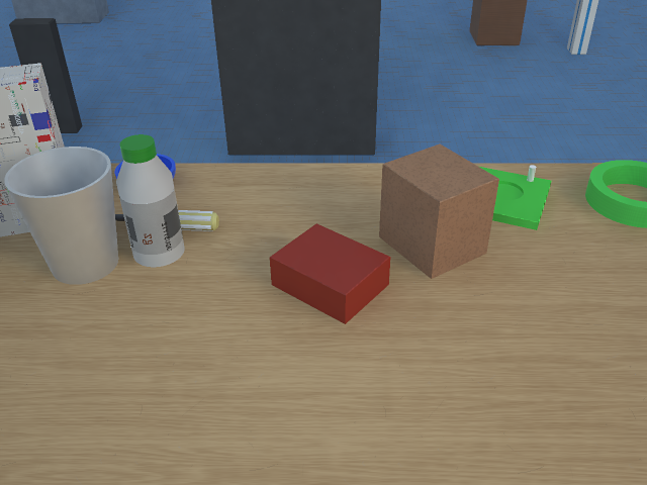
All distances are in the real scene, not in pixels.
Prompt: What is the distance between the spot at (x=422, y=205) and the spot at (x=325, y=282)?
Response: 11.3 cm

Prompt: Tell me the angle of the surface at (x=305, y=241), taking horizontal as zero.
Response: 0 deg

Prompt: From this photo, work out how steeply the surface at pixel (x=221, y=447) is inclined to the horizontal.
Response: 0 deg

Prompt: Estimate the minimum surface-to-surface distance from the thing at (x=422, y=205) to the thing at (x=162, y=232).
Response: 19.7 cm

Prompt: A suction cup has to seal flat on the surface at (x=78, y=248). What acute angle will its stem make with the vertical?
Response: 83 deg

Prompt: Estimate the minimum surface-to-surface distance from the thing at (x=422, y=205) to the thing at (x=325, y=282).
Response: 3.8 cm

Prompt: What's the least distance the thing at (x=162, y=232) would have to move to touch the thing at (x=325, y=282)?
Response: 10.3 cm

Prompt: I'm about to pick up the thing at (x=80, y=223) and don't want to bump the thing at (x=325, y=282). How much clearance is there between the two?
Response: 15.1 cm

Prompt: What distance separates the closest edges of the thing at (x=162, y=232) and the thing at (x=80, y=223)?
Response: 0.3 cm

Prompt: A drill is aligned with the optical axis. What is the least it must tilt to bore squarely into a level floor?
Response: 54 deg

